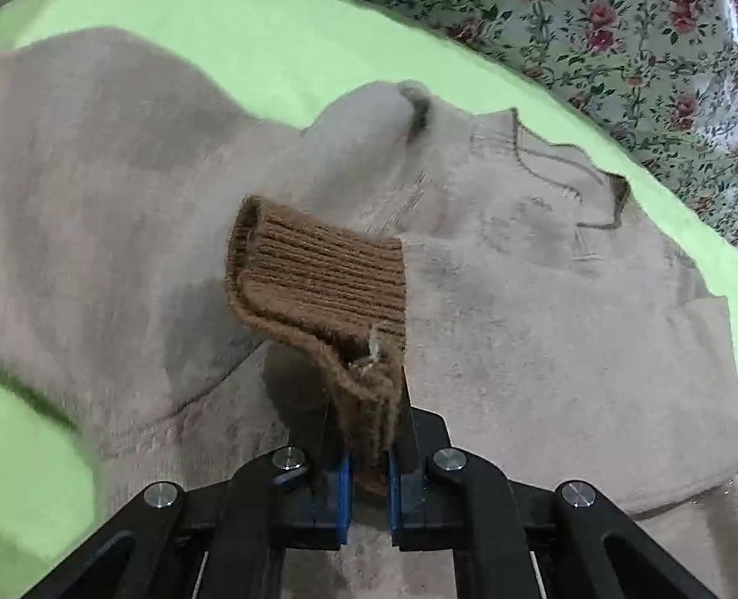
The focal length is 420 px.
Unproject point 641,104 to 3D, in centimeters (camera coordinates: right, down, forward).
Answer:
(29.3, -20.1, 34.4)

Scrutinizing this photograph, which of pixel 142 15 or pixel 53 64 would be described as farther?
pixel 142 15

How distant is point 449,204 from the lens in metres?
0.188

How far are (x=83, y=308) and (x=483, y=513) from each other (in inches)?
5.10

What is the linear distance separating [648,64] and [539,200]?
0.260m

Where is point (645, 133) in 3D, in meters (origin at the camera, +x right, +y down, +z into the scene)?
(0.314, -0.180, 0.372)

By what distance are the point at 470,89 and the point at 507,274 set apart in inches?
6.79

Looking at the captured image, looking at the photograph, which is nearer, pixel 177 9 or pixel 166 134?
pixel 166 134

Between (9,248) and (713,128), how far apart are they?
613mm

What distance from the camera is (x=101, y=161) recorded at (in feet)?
0.426

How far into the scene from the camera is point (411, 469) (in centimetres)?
8.2

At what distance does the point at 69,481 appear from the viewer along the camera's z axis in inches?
3.74

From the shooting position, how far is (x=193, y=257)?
0.144 metres

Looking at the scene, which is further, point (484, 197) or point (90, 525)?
point (484, 197)

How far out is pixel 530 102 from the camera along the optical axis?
12.56 inches

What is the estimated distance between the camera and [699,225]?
0.443 meters

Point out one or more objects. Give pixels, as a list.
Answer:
- brown cuff (322, 282)

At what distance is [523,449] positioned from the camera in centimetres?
15.3
